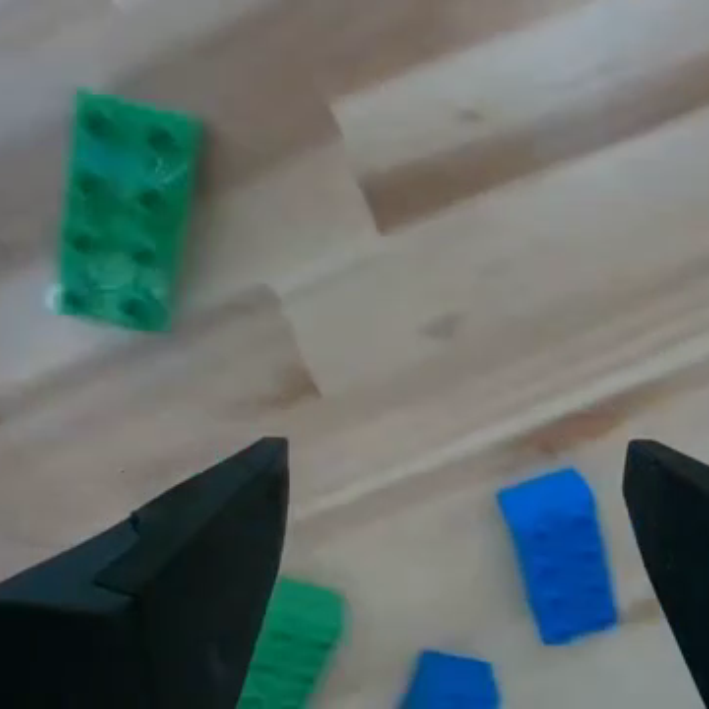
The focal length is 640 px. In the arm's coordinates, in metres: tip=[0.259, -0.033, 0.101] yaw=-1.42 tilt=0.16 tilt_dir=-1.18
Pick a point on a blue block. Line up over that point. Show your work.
Blue block: at (550, 503)
Where the gripper would land: (389, 313)
Offset right in the picture ≈ 0.057 m
Offset up in the picture ≈ -0.070 m
Picture right, in the arm's axes = (cos(yaw), sin(yaw)) = (cos(-1.42), sin(-1.42)) = (0.150, -0.989)
Picture up, in the arm's axes = (-sin(yaw), cos(yaw)) = (0.989, 0.150)
Move = offset right × picture right + offset up × picture up = 0.057 × (0.150, -0.989) + (-0.070) × (0.989, 0.150) = (-0.061, -0.067) m
New position = tip + move = (0.259, -0.033) + (-0.061, -0.067) = (0.198, -0.100) m
Length of the move = √((-0.061)² + (-0.067)²) = 0.091 m
Already lined up (within 0.02 m)? 0.091 ≥ 0.02, so no
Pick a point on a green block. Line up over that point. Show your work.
Green block: at (134, 140)
Where the gripper would land: (389, 313)
Offset right in the picture ≈ -0.071 m
Offset up in the picture ≈ 0.056 m
Picture right, in the arm's axes = (cos(yaw), sin(yaw)) = (cos(-1.42), sin(-1.42)) = (0.150, -0.989)
Picture up, in the arm's axes = (-sin(yaw), cos(yaw)) = (0.989, 0.150)
Move = offset right × picture right + offset up × picture up = -0.071 × (0.150, -0.989) + 0.056 × (0.989, 0.150) = (0.045, 0.079) m
New position = tip + move = (0.259, -0.033) + (0.045, 0.079) = (0.304, 0.046) m
Length of the move = √(0.045² + 0.079²) = 0.091 m
Already lined up (within 0.02 m)? 0.091 ≥ 0.02, so no
